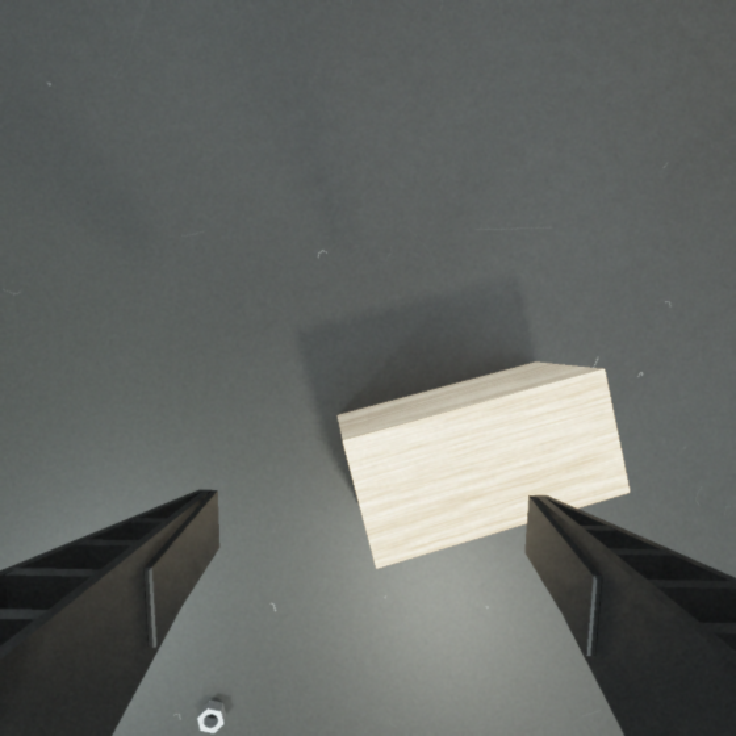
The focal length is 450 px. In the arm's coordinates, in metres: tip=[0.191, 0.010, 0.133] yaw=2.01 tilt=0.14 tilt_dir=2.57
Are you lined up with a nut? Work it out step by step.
Nut: pixel (209, 722)
Spot straight below the gripper: (353, 457)
Gap right in the image ≈ -0.077 m
Gap up in the image ≈ -0.168 m
Image right, in the arm's axes = (cos(yaw), sin(yaw)) = (cos(2.01), sin(2.01)) = (-0.425, 0.905)
Image up, in the arm's axes = (-sin(yaw), cos(yaw)) = (-0.905, -0.425)
Move = gap right × image right + gap up × image up = -0.077 × (-0.425, 0.905) + (-0.168) × (-0.905, -0.425) = (0.185, 0.002) m
Target = tip + move = (0.191, 0.010) + (0.185, 0.002) = (0.376, 0.012) m
Distance to move = √(0.185² + 0.002²) = 0.185 m
Lined up (within 0.02 m)? 0.185 ≥ 0.02, so no
